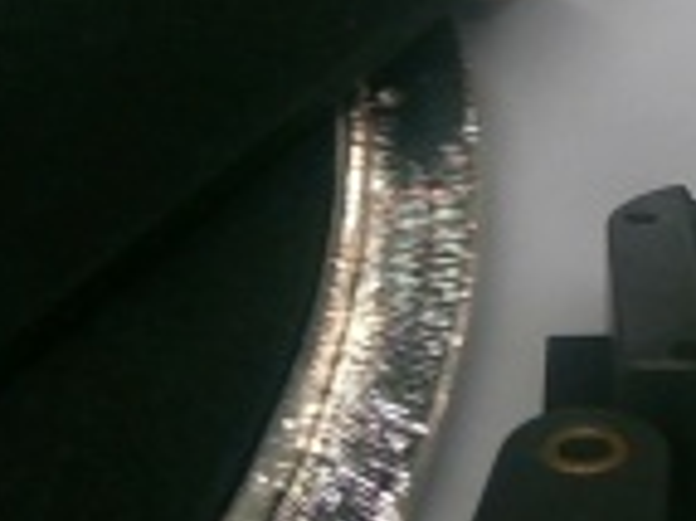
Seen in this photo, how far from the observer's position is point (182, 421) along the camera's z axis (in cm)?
11.6

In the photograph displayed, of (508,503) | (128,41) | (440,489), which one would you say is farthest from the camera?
(128,41)

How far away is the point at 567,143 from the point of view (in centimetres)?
12.7

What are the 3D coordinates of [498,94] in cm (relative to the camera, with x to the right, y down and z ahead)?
(1.9, -2.1, 13.1)

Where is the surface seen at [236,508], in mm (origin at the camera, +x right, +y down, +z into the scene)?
(-10, 25, 112)

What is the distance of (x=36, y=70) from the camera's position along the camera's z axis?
13.7 cm

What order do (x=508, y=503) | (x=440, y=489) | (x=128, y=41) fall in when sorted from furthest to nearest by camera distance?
(x=128, y=41) → (x=440, y=489) → (x=508, y=503)

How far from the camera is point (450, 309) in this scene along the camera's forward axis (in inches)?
4.63

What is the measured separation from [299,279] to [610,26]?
52 millimetres

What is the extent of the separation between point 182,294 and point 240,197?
13 mm

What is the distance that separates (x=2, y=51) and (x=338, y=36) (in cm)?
4.0

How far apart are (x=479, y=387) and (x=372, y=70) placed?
1.61 inches

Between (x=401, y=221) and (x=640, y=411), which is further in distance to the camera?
(x=401, y=221)

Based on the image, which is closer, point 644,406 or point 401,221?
point 644,406

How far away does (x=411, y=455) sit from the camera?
11.3 cm

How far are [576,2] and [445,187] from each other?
33mm

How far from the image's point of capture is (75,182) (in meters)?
0.13

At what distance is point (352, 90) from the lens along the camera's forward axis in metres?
0.13

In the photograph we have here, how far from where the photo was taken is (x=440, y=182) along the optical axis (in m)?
0.12

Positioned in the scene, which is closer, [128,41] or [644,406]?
[644,406]

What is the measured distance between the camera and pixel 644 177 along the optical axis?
0.12 meters

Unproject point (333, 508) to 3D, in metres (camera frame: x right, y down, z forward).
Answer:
(-0.001, 0.025, 0.112)

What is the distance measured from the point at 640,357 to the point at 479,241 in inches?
2.02
